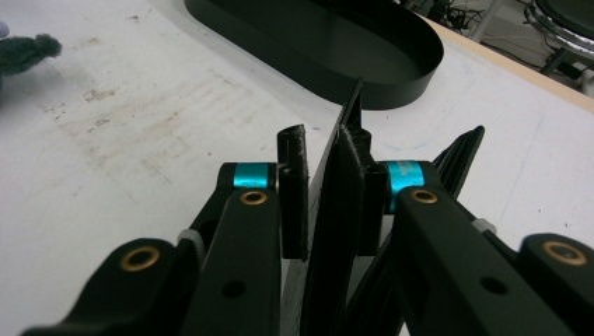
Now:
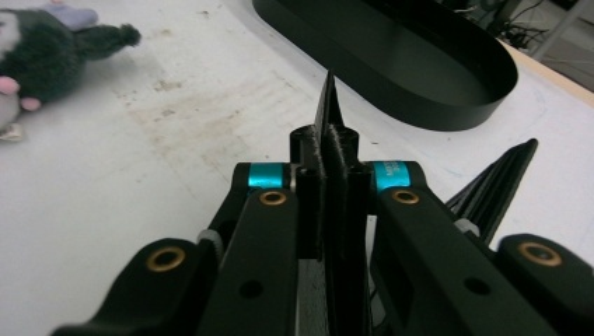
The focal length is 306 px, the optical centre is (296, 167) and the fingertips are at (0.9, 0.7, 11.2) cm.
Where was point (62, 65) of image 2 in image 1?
out of view
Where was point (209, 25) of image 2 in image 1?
[140, 30]
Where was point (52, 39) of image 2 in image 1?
out of view
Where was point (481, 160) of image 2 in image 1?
[417, 133]
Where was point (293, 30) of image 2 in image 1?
[227, 27]
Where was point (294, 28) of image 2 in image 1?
[228, 25]
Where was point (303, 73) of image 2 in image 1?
[241, 69]
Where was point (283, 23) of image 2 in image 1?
[218, 21]
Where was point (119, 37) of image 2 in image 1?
[36, 48]
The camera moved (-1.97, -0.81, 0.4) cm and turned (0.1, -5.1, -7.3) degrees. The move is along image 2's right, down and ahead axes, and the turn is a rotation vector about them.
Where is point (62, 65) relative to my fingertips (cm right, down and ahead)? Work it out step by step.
In image 1: out of view, so can't triangulate
Depth ~ 19.7 cm
Right of the camera ~ -15.3 cm
Down from the camera ~ -6.7 cm
From the fingertips = (right, down, depth) - fingertips = (-15.3, -6.7, 19.7) - (0.9, 0.7, 11.2) = (-16.2, -7.4, 8.5) cm
Between the fingers? no
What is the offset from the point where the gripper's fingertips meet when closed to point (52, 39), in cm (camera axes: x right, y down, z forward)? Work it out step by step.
In image 1: out of view, so can't triangulate
Depth ~ 19.0 cm
Right of the camera ~ -15.3 cm
Down from the camera ~ -8.0 cm
From the fingertips = (right, down, depth) - fingertips = (-15.3, -8.0, 19.0) - (0.9, 0.7, 11.2) = (-16.2, -8.7, 7.8) cm
Between the fingers? no
